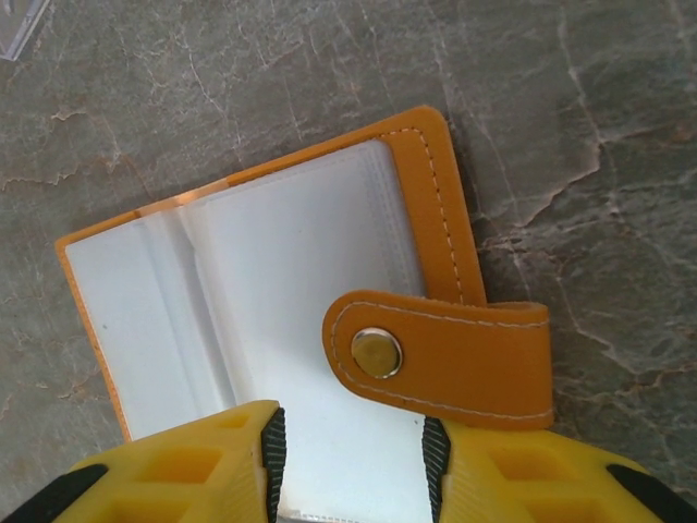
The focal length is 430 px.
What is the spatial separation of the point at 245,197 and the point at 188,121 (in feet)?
0.112

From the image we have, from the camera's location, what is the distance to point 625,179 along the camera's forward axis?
70 millimetres

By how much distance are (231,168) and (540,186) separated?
0.079 m

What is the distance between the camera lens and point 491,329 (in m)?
0.070

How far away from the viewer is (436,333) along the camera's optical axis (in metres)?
0.072

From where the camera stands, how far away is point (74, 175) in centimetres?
15.9

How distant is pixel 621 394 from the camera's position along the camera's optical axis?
0.078m

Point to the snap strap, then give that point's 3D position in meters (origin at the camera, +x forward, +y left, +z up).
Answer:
(436,354), at (0.073, -0.014, -0.017)

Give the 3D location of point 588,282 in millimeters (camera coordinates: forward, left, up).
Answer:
(77, -43, -5)

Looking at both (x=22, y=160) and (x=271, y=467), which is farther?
(x=22, y=160)

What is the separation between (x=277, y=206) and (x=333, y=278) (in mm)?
22

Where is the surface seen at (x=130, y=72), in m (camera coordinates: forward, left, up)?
(0.129, 0.068, 0.057)

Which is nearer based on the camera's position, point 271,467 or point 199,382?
point 271,467

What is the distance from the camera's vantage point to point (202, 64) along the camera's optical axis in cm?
11.3

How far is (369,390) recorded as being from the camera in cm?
7.9

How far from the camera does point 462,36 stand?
0.257 ft

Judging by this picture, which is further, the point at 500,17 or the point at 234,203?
the point at 234,203

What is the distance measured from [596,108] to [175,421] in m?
0.152
